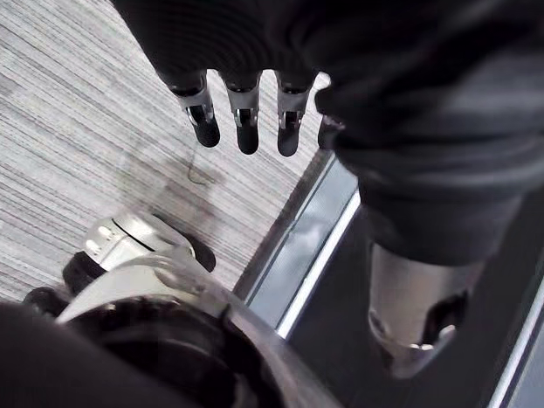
From the spot at pixel (x=197, y=80), how far is the spot at pixel (x=14, y=309)? (in m) Digits only. -> 0.103
What's the distance from my viewpoint to the spot at pixel (x=482, y=215)? (in m) Digits only. -> 0.061
delta depth the spot at pixel (x=287, y=290) vs the spot at pixel (x=14, y=309)? (in m) Digits only. -> 0.460
Now determine: the spot at pixel (x=129, y=286) or the spot at pixel (x=230, y=224), which is farther from the camera? -> spot at pixel (x=230, y=224)
depth of the spot at pixel (x=109, y=21)
(in m) Digits only. -> 0.559
Using depth, how far is the spot at pixel (x=109, y=21) from the spot at pixel (x=129, y=286)? (in m) Digits only. -> 0.615
How far apart are the spot at pixel (x=230, y=224) and the spot at pixel (x=287, y=290) in real space, point to point? (in m) Digits only. -> 0.204
